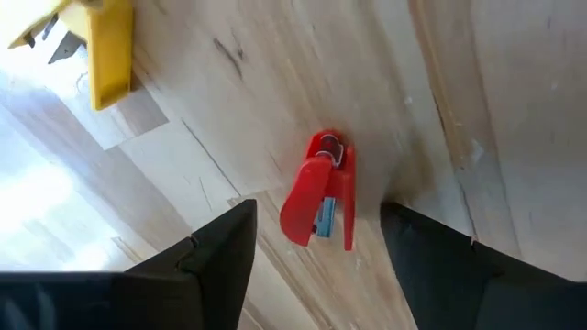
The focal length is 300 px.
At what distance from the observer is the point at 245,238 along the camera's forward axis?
0.284 feet

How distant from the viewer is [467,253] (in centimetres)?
6.7

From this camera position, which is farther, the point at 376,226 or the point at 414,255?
the point at 376,226

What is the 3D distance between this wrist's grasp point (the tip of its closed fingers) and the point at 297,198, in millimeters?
23

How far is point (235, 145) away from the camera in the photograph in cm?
10.0

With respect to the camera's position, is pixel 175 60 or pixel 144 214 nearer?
pixel 175 60

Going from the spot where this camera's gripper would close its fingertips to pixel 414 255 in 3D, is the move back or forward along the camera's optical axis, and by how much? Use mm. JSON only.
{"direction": "back", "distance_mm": 25}

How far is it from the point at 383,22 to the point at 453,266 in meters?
0.06

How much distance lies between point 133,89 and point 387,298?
0.13 m

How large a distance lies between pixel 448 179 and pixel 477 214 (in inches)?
0.67

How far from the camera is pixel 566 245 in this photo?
0.09 meters

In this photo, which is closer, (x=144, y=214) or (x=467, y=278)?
(x=467, y=278)

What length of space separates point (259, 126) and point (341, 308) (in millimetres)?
101

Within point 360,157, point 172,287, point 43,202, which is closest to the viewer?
point 172,287

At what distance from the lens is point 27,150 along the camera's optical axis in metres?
0.13

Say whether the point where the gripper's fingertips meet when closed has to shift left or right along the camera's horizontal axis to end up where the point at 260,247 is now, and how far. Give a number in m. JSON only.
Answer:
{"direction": "left", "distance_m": 0.026}

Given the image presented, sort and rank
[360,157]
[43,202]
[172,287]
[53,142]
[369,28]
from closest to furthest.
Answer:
[172,287]
[369,28]
[360,157]
[53,142]
[43,202]

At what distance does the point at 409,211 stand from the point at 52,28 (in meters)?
0.12

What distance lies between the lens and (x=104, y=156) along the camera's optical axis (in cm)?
12.0

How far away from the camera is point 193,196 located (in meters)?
0.12

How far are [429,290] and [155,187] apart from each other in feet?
0.35

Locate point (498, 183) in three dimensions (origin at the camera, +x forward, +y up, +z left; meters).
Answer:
(0.085, -0.005, -0.058)

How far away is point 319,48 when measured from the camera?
0.246ft

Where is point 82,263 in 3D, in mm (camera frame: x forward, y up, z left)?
(186, -61, 136)

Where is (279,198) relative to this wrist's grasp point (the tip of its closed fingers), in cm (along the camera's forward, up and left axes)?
(0.0, 0.8, 1.6)

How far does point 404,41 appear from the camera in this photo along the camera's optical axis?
6.9 centimetres

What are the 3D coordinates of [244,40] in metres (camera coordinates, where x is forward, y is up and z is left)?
(0.079, 0.034, 0.014)
